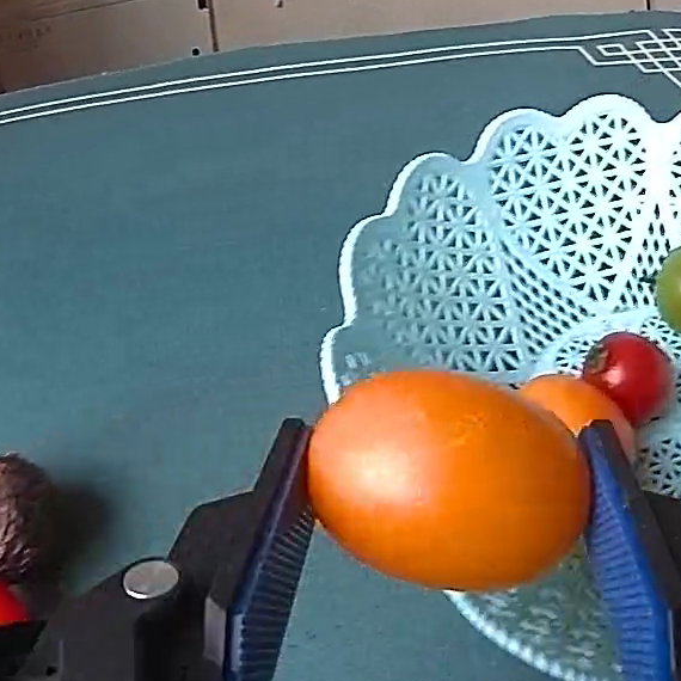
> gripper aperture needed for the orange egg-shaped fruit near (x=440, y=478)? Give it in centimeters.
Best guess: 4.2 centimeters.
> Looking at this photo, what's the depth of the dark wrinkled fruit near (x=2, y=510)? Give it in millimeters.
It's about 168 millimeters away.
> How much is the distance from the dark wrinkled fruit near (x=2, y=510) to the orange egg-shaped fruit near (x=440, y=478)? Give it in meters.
approx 0.146 meters
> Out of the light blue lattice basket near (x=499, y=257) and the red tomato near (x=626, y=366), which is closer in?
The red tomato is nearer the lens.
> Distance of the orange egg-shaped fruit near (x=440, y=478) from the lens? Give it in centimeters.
About 9.7 centimeters from the camera.
